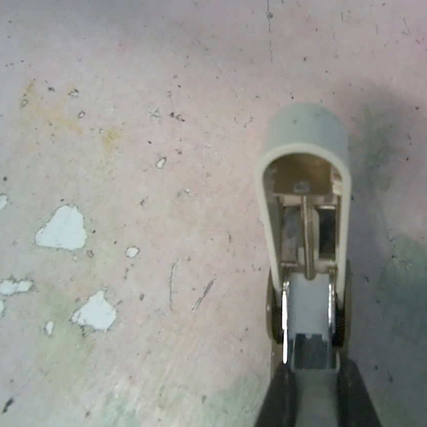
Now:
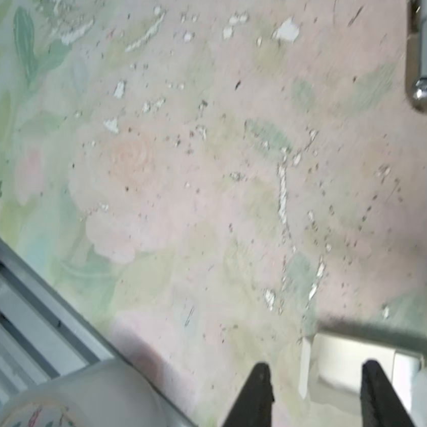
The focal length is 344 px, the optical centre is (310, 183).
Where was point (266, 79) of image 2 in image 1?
[60, 397]
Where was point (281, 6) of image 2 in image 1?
[87, 270]
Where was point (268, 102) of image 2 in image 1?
out of view
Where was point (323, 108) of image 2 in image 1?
out of view
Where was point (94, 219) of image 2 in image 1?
out of view
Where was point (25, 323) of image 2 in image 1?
out of view
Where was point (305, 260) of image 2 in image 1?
out of view
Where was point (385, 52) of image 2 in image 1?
[248, 356]
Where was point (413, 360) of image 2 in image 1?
out of view
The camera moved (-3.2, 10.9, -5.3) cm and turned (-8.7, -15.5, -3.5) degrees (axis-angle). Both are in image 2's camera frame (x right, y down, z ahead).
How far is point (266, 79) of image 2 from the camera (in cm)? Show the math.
Same point in image 1: (60, 397)
Lens distortion: small, but non-square pixels can throw off triangulation
Depth by eye ≈ 21.3 cm
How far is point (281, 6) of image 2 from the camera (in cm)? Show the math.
Same point in image 1: (87, 270)
Lens distortion: small, but non-square pixels can throw off triangulation
Depth by eye ≈ 21.3 cm
